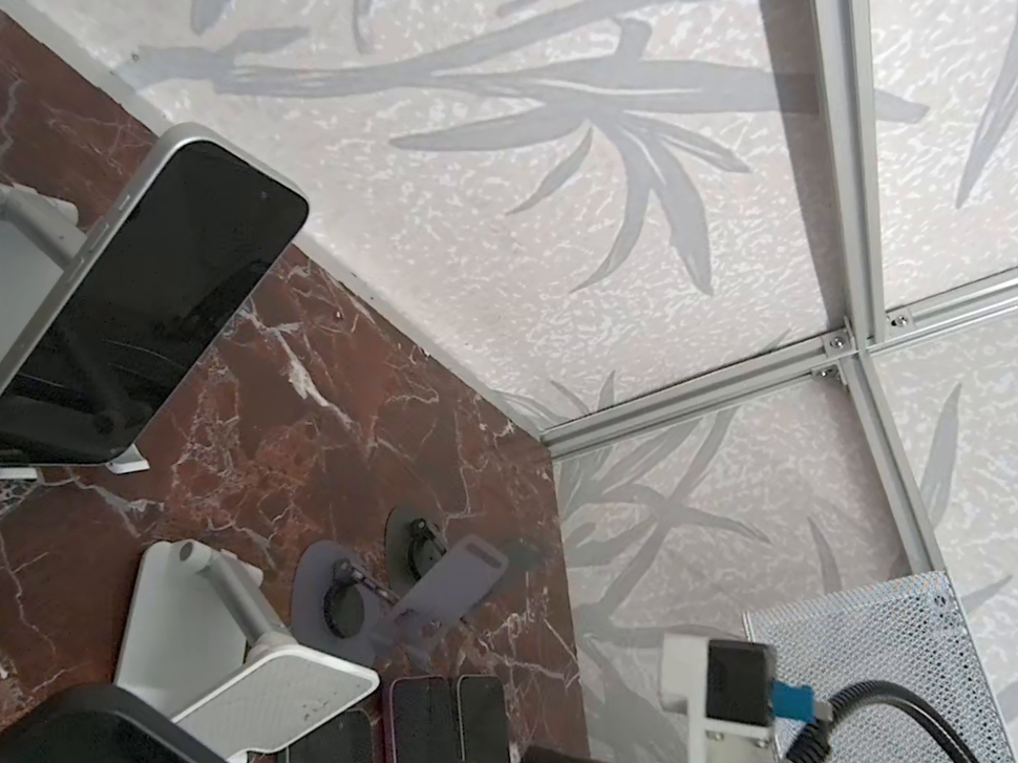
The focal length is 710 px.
wondering how long the black phone at (210, 221) is
Answer in m. Answer in a sentence.
The estimate for the length of the black phone at (210, 221) is 0.144 metres.
How far away from the viewer does the white phone stand at (252, 672) sit? Answer in m. Answer in a sentence.
The camera sees the white phone stand at (252, 672) at a depth of 0.270 metres.
How much distance lies between the black phone at (210, 221) and the white phone stand at (252, 672), point to point? Answer in m. Answer in a sentence.
The direct distance between the black phone at (210, 221) and the white phone stand at (252, 672) works out to 0.158 metres.
Quick one: depth of the black phone at (210, 221)? Answer in m. Answer in a sentence.
The depth of the black phone at (210, 221) is 0.257 metres.
